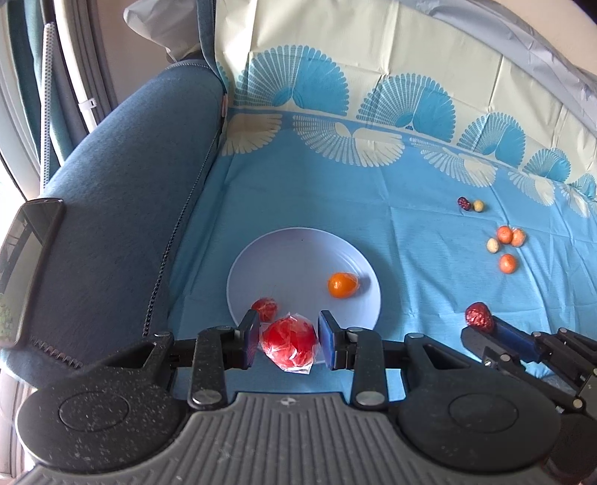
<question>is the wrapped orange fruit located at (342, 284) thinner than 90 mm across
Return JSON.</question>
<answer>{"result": true}</answer>
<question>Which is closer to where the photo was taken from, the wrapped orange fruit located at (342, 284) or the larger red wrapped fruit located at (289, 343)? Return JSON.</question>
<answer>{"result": "larger red wrapped fruit"}</answer>
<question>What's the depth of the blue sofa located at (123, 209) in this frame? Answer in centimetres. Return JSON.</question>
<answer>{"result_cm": 26}</answer>
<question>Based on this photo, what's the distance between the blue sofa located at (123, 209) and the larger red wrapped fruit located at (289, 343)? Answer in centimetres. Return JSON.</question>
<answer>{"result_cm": 25}</answer>
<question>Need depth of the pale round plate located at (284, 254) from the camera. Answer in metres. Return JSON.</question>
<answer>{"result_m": 0.39}</answer>
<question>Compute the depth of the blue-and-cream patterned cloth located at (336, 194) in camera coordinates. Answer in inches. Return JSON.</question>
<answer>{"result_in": 19}</answer>
